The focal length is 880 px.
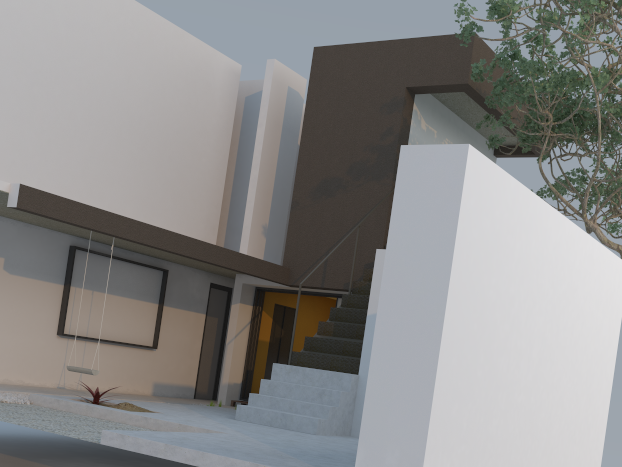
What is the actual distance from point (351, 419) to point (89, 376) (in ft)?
15.5

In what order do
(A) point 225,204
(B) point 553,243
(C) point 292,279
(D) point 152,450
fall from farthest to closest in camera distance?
(A) point 225,204 → (C) point 292,279 → (B) point 553,243 → (D) point 152,450

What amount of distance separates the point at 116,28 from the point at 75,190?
2.47 metres

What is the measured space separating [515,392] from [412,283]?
5.16ft

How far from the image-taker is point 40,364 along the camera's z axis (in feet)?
40.4

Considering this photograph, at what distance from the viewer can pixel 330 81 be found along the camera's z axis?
14145 mm

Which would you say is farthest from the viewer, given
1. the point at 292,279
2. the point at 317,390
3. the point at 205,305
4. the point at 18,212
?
the point at 205,305

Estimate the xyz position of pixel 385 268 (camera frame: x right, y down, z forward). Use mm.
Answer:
(488, 229, 5795)

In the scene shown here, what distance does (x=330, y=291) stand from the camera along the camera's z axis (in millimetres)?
13865

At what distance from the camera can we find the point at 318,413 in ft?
32.4

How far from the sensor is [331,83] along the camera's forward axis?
14.1 metres

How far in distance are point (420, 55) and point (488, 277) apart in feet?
25.8

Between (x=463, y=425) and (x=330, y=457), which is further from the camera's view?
(x=330, y=457)

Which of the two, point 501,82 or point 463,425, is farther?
point 501,82

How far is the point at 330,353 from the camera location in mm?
11098

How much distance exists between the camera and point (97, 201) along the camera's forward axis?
13.2 m

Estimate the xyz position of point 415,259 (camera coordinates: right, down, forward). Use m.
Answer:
(0.67, 0.17, 5.69)

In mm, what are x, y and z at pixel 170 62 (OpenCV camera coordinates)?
(-2182, -2623, 14390)

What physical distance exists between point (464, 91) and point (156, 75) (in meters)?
4.70

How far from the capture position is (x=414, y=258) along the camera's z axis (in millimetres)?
5693

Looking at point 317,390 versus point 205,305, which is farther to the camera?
point 205,305

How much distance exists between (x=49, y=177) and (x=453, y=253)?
8268 mm

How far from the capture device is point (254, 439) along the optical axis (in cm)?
794
